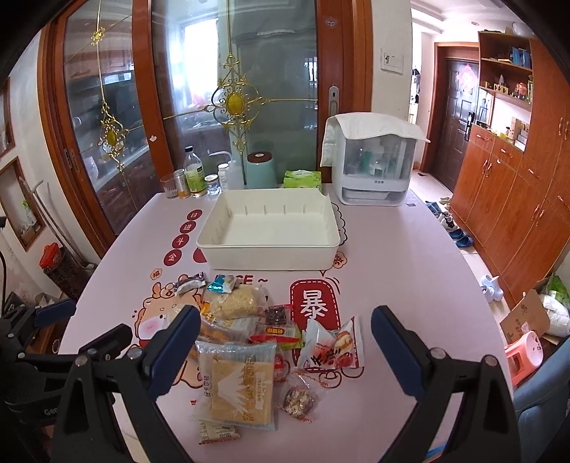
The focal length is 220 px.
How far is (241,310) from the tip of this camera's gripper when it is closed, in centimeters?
26.8

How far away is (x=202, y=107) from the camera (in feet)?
2.08

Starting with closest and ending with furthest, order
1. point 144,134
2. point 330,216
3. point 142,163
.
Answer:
point 330,216 < point 144,134 < point 142,163

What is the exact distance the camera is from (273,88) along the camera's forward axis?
60.0cm

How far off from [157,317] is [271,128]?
27.34 inches

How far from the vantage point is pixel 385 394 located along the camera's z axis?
0.902 ft

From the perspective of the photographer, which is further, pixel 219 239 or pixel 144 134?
pixel 144 134

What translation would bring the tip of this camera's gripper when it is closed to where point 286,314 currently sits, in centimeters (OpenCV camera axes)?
(0.0, 9.1, 25.8)

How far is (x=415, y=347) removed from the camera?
7.1 cm

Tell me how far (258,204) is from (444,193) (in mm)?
2703

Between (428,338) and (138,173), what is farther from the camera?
(138,173)

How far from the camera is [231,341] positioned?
328 mm

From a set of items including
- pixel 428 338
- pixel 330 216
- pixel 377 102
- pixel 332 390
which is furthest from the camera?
pixel 377 102

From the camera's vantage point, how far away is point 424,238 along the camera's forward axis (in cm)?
55.9

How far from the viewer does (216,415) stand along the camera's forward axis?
0.779 feet

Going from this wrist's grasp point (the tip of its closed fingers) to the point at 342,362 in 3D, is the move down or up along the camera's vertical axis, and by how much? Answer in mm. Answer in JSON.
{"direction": "down", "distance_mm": 153}

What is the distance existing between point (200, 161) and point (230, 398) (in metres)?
0.74

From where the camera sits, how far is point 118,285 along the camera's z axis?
1.510ft

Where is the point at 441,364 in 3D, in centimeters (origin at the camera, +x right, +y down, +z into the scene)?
(5.9, 4.6, 5.8)

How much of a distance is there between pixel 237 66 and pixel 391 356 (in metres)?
0.83

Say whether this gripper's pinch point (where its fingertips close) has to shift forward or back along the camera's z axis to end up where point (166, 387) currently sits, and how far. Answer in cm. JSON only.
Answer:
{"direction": "back", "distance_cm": 6.4}

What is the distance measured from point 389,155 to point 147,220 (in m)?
0.85

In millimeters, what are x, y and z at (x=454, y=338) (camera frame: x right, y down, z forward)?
(356, 196, 325)

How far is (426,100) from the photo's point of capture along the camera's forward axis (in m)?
2.05

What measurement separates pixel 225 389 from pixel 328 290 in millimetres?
283

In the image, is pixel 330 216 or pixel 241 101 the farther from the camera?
pixel 241 101

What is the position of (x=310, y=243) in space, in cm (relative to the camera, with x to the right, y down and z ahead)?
(6.2, -0.4, 55.7)
